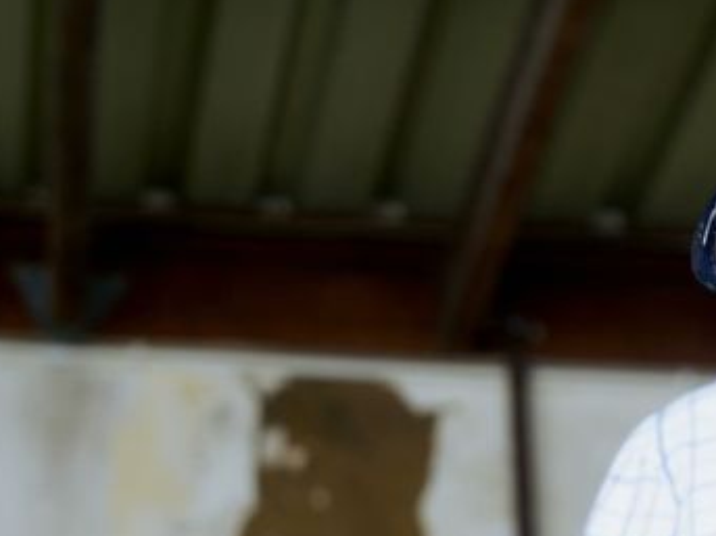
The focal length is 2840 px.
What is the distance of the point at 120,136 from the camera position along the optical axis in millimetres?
5512

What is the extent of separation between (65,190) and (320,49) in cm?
53

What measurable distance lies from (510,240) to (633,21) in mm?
513

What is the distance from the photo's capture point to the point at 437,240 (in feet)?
19.1

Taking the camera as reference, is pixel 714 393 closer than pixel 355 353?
Yes

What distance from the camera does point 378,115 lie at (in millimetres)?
5431

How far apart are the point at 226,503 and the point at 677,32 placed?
1.29m

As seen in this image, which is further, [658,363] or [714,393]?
[658,363]

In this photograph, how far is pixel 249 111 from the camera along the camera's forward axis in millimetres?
5422

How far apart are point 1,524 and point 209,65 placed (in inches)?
38.7

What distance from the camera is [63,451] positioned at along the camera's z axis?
220 inches

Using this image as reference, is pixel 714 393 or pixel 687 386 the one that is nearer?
pixel 714 393

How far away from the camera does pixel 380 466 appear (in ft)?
18.5

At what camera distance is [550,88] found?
4817 mm

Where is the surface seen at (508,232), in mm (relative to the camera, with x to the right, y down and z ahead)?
(280, -66, 5304)

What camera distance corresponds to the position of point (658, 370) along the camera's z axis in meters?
5.78

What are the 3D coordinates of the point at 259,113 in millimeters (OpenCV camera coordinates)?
(-186, -294, 5428)

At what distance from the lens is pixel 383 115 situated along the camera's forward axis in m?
5.43

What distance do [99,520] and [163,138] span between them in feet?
2.44

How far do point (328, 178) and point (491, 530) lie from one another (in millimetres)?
770

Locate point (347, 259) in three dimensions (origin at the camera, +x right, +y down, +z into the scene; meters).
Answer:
(-0.02, -0.02, 5.83)
